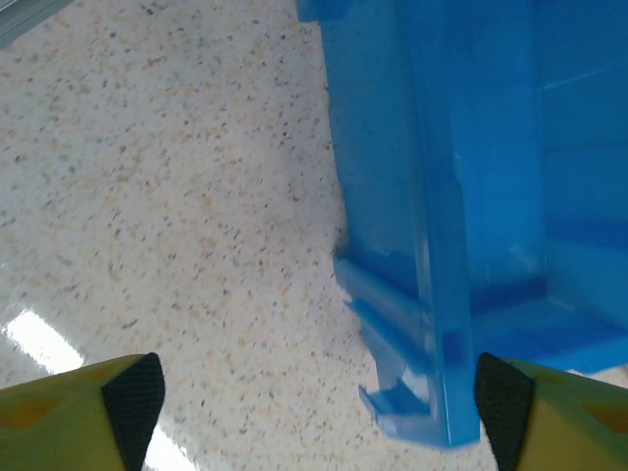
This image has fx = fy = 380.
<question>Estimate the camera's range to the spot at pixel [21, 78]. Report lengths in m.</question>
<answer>0.169 metres</answer>
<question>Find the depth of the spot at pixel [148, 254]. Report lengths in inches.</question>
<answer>7.5 inches</answer>
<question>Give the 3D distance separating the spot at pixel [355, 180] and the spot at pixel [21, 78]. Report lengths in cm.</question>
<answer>15.7 centimetres</answer>
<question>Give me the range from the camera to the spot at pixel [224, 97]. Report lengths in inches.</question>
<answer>7.4 inches</answer>
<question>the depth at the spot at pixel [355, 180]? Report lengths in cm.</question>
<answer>18.0 centimetres</answer>
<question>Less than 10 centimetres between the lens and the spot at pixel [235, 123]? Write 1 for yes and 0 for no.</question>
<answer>0</answer>
